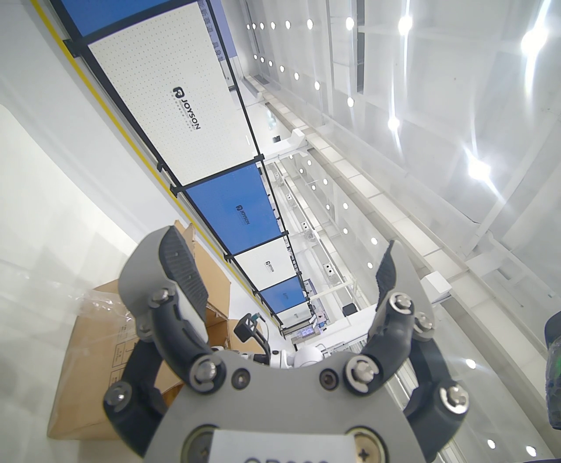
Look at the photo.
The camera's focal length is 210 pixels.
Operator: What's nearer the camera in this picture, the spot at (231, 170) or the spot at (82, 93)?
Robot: the spot at (82, 93)
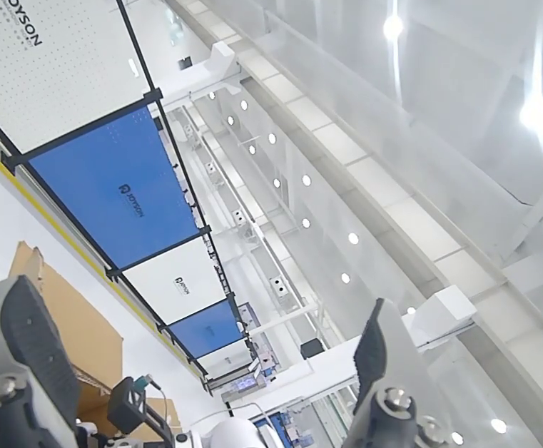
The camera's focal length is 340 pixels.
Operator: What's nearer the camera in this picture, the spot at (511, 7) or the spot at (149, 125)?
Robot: the spot at (149, 125)
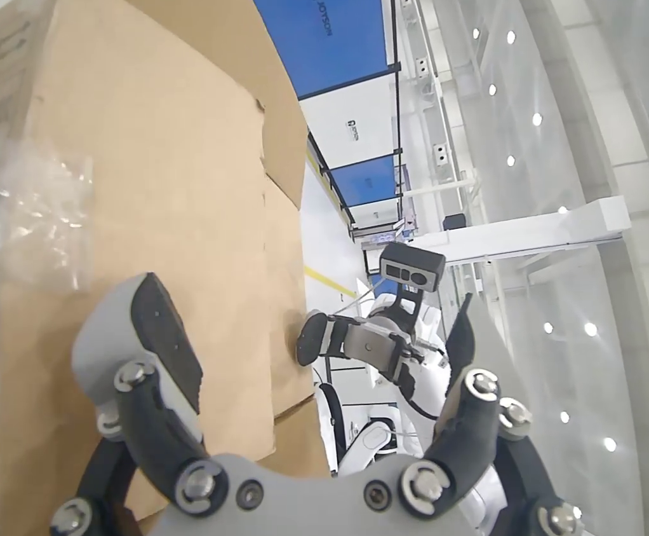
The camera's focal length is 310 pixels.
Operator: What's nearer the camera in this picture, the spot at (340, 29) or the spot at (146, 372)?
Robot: the spot at (146, 372)
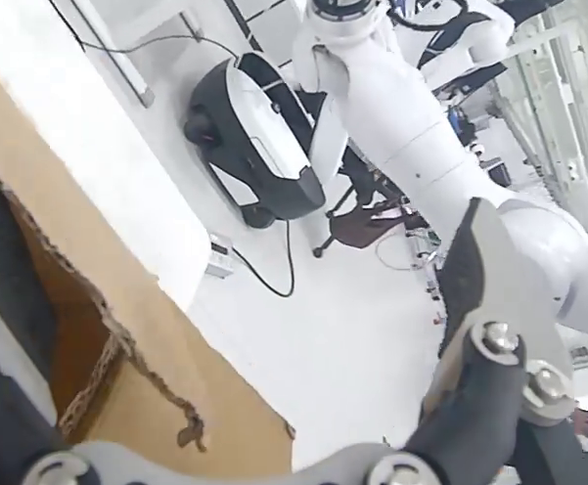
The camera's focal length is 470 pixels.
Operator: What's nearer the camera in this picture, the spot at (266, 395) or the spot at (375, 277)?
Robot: the spot at (266, 395)
